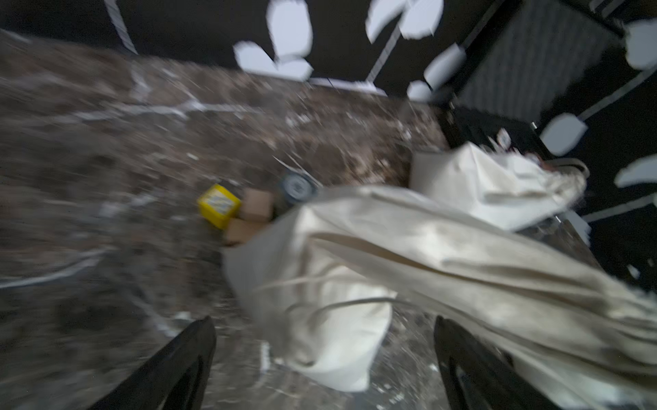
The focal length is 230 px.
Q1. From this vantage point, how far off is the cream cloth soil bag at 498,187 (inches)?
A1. around 13.2 inches

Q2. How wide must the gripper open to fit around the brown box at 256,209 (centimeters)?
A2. around 3.4 centimeters

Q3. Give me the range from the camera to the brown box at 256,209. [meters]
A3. around 0.254 meters

